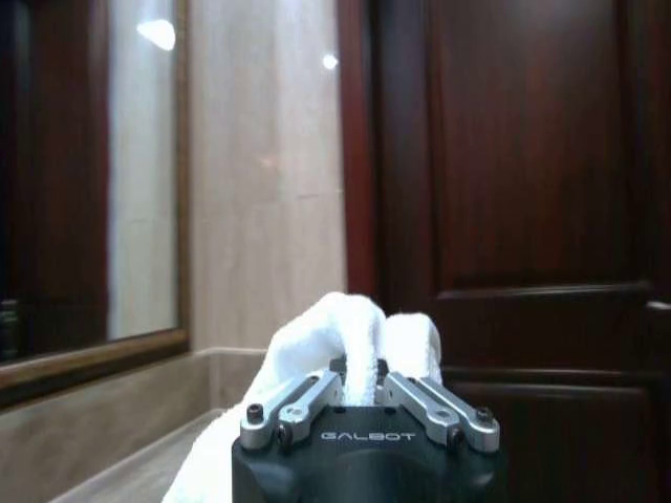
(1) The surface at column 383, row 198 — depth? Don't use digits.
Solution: eighty-six centimetres
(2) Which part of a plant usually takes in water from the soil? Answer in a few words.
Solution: The roots
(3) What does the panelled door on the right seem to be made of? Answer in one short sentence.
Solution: It seems to be made of dark wood.
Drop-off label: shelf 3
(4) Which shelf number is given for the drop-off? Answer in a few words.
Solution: Shelf 3
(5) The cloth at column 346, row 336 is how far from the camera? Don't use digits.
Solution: twenty-one centimetres
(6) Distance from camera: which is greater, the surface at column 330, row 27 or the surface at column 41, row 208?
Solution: the surface at column 41, row 208
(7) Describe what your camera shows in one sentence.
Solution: My gripper is holding a white cloth in a room with pale tiled walls, a framed mirror on the left and a dark panelled door on the right.
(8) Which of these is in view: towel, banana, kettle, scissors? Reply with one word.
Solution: Towel
